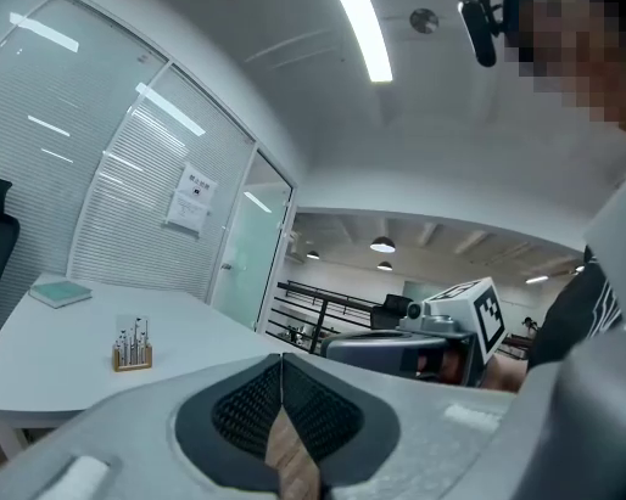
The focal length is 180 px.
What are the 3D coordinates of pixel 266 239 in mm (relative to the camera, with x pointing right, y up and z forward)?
(-585, 143, 2253)

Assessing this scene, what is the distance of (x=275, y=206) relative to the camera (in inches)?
93.02

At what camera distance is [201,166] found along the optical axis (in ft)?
4.168

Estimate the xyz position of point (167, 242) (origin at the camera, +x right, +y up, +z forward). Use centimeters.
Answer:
(-104.7, 7.0, 108.9)

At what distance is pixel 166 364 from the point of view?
0.361 metres

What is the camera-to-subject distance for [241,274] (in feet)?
6.338

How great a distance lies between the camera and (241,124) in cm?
153.7

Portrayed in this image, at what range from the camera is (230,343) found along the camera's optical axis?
662mm

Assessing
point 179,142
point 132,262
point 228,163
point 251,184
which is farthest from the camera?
point 251,184

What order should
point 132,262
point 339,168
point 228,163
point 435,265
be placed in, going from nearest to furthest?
point 132,262
point 228,163
point 339,168
point 435,265

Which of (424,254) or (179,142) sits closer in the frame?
(179,142)

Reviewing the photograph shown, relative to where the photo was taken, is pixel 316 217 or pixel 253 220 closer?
pixel 253 220

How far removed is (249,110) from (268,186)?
905 millimetres

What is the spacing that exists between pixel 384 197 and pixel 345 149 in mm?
1085

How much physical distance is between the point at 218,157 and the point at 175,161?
0.417 m

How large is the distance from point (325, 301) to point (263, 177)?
1.717 meters

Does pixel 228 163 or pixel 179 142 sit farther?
pixel 228 163

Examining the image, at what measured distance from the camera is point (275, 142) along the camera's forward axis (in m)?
2.081

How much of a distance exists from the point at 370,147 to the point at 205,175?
2.312 metres

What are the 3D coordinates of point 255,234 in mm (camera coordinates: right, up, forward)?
(-664, 190, 2051)

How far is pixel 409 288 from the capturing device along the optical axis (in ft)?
18.602

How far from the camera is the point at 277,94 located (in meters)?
1.963

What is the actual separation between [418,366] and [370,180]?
8.463 ft
